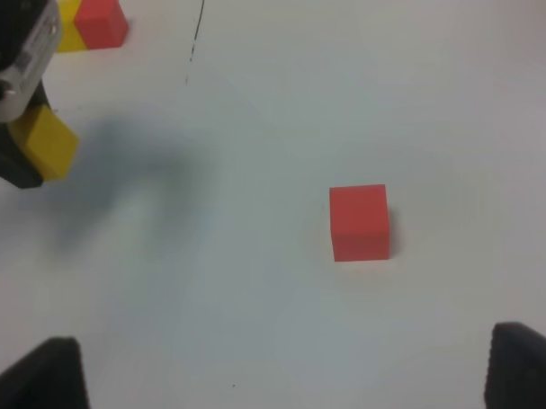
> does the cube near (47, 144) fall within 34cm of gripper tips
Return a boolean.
true
